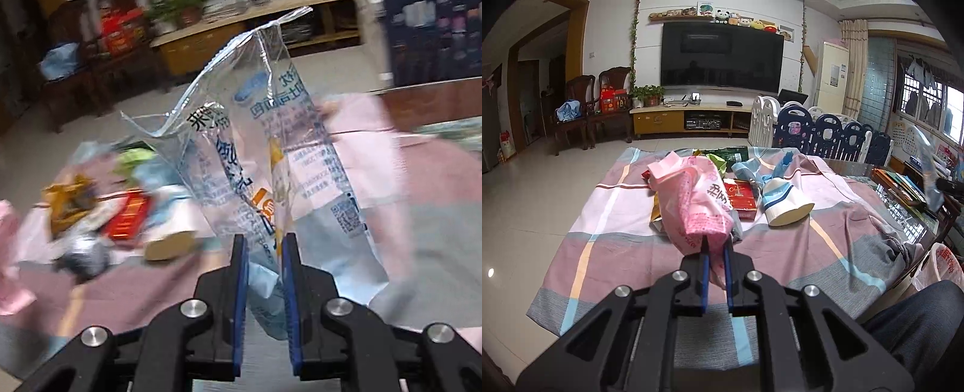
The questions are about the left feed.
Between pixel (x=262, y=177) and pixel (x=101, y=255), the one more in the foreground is pixel (x=262, y=177).
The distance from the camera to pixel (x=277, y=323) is 12.7 centimeters.
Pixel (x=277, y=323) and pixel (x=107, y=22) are 258.9 centimeters apart.
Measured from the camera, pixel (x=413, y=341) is 6.8 centimeters away.
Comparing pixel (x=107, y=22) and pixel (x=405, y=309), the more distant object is pixel (x=107, y=22).
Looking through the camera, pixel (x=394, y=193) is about 36.1 centimeters away.
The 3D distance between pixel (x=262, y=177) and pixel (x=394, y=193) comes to 28.9 centimeters.
